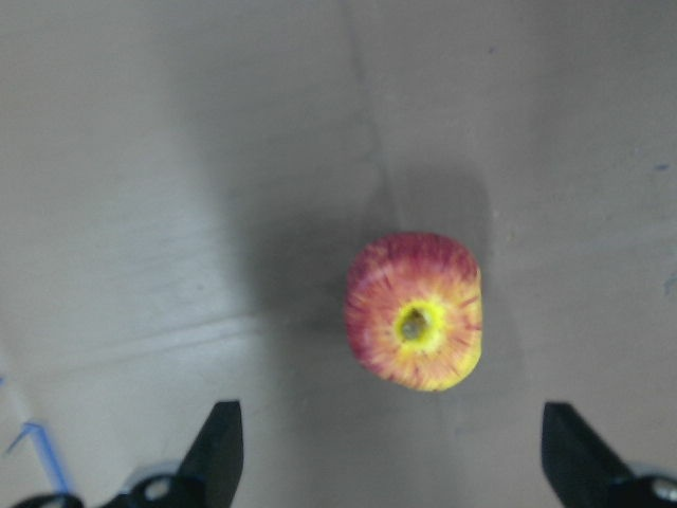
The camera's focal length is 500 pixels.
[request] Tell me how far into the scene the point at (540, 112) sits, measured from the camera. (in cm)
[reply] 22.0cm
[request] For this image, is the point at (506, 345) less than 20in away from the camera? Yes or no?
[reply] yes
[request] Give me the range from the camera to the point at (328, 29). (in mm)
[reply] 210mm
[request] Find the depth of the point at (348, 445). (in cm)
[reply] 27.1cm
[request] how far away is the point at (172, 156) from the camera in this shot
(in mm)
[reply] 226mm
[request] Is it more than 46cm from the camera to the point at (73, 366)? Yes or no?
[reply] no
